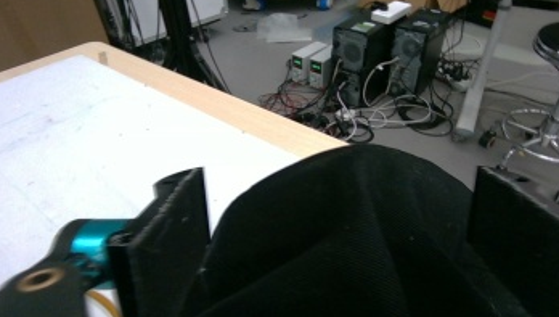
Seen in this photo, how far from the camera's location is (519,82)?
1777mm

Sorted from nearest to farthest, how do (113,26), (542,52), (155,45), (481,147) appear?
(542,52) < (481,147) < (113,26) < (155,45)

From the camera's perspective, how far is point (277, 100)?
5.708 ft

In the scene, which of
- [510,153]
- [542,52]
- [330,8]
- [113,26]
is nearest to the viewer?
[542,52]

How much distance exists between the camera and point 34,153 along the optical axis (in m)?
0.416

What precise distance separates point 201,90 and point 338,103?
3.840 ft

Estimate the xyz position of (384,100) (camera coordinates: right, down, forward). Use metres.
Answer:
(0.514, -0.281, 1.679)

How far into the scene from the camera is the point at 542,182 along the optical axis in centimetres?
119.4

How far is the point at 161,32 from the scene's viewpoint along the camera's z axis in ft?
6.892

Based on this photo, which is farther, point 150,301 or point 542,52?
point 542,52

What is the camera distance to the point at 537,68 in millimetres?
1895

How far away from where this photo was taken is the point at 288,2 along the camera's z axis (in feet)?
9.528

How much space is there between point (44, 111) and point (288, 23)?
7.348 feet

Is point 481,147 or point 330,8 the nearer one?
point 481,147

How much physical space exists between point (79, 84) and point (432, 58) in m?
1.542

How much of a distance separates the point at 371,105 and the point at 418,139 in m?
0.300

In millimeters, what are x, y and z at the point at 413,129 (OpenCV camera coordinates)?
(595, -128, 1514)

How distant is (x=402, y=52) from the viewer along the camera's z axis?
1548 mm

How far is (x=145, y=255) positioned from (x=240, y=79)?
6.336 ft

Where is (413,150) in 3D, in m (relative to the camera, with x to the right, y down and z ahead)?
(0.554, -0.033, 1.409)

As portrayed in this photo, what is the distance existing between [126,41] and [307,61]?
3.342ft

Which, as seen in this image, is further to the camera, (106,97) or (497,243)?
(106,97)

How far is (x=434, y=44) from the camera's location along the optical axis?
1.558m
